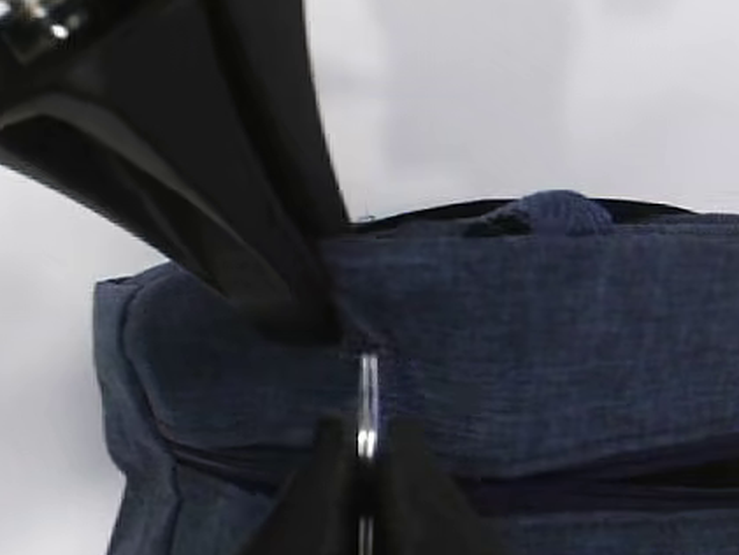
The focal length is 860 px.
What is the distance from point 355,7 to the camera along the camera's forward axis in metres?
0.416

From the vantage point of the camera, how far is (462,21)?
16.98 inches

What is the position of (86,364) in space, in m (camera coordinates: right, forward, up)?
(-0.117, 0.357, -0.036)

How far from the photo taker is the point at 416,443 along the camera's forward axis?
109 millimetres

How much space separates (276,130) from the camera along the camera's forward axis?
15.9cm

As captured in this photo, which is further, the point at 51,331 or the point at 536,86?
the point at 536,86

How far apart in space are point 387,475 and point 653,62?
0.403m

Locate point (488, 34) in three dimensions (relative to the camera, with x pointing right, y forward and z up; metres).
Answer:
(0.059, 0.433, 0.121)

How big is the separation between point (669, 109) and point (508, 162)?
96 mm

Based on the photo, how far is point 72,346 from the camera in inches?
14.04

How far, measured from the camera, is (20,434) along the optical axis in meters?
0.347

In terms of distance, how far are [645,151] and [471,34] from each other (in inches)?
4.20

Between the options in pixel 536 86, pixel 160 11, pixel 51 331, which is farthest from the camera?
pixel 536 86

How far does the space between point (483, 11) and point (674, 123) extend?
114 mm

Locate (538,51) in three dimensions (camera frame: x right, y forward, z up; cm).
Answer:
(8.5, 43.8, 11.4)

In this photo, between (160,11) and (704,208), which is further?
(704,208)

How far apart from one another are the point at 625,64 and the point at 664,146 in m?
0.047

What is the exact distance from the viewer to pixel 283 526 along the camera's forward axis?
0.088m

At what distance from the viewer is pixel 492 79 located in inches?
16.87

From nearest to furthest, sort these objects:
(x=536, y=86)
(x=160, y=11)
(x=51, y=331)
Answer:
(x=160, y=11) < (x=51, y=331) < (x=536, y=86)

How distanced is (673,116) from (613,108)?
0.033 meters

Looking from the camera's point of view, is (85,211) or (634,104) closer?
(85,211)

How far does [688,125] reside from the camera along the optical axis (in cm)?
44.9
